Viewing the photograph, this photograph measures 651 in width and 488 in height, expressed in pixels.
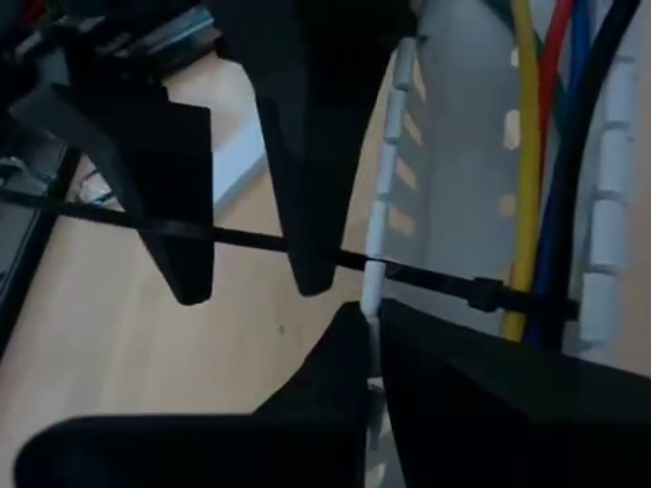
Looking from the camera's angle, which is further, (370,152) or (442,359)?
(370,152)

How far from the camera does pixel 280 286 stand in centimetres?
23.7

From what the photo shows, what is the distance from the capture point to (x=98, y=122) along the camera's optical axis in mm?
121

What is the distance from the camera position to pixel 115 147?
0.395 feet

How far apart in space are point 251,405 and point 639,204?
0.622 feet

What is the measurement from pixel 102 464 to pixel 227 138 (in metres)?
0.309

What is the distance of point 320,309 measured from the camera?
21.7 cm

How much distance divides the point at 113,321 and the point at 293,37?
0.886 feet

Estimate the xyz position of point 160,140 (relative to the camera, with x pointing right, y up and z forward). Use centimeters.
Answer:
(-5.0, 3.1, 13.4)

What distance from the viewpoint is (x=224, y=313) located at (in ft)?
0.823

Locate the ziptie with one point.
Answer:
(255,240)

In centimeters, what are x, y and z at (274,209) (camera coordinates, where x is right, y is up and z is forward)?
(-3.1, 2.1, 26.7)

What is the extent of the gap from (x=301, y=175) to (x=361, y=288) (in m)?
0.117

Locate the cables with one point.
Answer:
[563,187]

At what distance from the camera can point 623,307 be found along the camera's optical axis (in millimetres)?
151

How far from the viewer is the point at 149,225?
0.408ft

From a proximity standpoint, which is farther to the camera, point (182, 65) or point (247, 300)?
point (182, 65)

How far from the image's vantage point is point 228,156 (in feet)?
1.025

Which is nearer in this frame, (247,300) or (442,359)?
(442,359)
